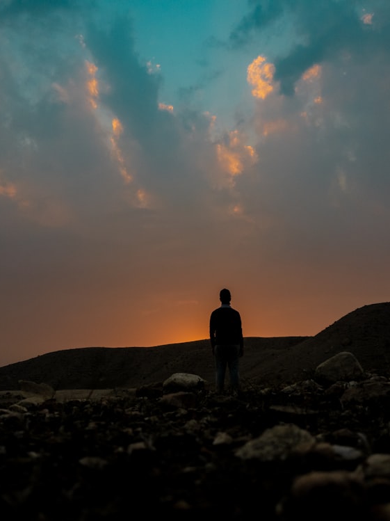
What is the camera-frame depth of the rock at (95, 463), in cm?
320.1
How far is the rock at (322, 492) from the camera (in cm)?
214.3
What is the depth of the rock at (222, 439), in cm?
391.4
